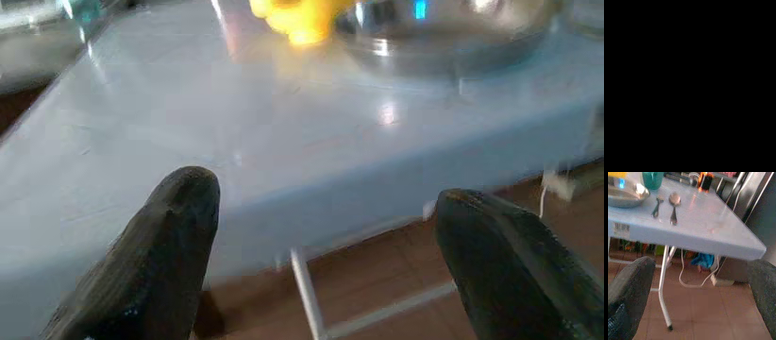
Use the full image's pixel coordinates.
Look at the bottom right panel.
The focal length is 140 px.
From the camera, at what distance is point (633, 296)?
6.6cm

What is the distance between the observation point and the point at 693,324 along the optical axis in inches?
37.44

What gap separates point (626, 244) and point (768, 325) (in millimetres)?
1254

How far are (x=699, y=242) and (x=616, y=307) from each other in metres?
0.298

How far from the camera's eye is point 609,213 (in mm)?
301

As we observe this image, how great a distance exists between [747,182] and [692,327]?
40.78 inches

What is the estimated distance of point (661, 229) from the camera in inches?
12.68

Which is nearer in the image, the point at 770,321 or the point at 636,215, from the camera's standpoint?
the point at 770,321

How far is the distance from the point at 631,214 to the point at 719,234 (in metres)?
0.230

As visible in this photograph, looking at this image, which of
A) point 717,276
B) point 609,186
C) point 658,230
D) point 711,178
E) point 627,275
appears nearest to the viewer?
point 627,275

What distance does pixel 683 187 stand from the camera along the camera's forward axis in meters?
0.718

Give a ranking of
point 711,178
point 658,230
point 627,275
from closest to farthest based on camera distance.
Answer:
1. point 627,275
2. point 658,230
3. point 711,178

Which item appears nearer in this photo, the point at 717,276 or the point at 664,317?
the point at 664,317

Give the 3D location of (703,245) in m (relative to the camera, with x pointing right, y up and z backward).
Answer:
(0.028, 0.026, -0.350)

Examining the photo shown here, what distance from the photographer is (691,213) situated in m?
0.455

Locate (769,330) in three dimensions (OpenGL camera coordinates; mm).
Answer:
(41, -39, -77)

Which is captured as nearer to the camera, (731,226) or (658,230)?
(658,230)

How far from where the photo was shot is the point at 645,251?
1.251 meters

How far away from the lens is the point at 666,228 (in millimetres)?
330

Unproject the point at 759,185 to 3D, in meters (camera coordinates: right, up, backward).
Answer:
(0.406, 0.430, -0.873)

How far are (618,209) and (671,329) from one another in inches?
31.07

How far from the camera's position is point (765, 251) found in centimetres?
40.7
